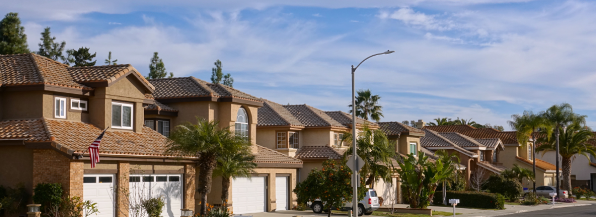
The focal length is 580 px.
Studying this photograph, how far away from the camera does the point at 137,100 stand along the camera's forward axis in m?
27.3

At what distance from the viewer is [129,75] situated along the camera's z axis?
87.6 ft

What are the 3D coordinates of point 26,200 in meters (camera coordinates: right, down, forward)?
(-9.65, 3.28, 20.77)

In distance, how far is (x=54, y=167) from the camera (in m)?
20.9

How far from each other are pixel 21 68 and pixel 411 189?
2217 centimetres

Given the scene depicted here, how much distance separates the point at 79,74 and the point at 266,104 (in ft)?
54.1

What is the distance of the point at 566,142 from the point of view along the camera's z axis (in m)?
56.4

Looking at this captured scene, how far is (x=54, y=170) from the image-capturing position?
68.5ft

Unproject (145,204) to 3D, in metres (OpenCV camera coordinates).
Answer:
(-6.03, 3.77, 23.05)

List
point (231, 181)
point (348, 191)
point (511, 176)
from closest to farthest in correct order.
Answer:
1. point (348, 191)
2. point (231, 181)
3. point (511, 176)

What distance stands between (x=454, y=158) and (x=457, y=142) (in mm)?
4813

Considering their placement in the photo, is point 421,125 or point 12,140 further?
point 421,125

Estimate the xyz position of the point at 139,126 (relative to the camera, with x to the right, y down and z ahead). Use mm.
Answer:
(-7400, 849, 27219)

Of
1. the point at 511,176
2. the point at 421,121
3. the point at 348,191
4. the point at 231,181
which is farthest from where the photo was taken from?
the point at 421,121

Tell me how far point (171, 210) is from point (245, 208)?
19.5 feet

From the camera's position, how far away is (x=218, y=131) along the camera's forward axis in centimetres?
2409

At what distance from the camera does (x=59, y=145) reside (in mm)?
20328

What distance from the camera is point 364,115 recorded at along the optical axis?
6100 cm

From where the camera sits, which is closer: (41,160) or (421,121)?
(41,160)

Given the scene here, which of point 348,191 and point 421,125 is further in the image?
point 421,125

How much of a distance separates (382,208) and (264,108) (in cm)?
1090

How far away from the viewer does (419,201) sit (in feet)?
115

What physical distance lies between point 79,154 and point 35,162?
1.93 meters
